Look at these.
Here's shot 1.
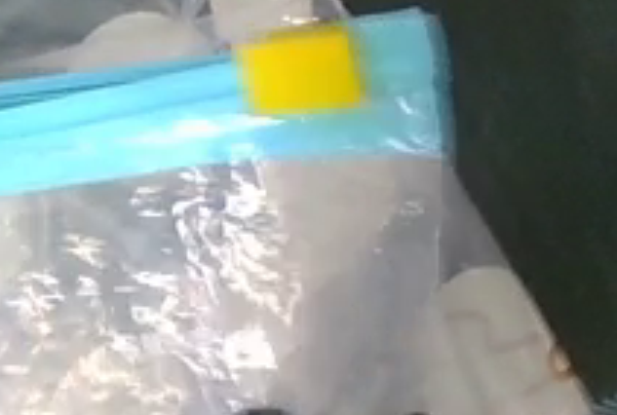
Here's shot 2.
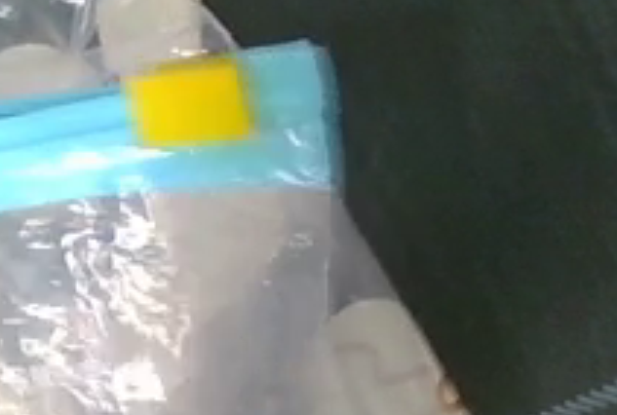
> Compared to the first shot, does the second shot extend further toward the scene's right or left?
right
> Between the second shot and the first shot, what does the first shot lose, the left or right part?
right
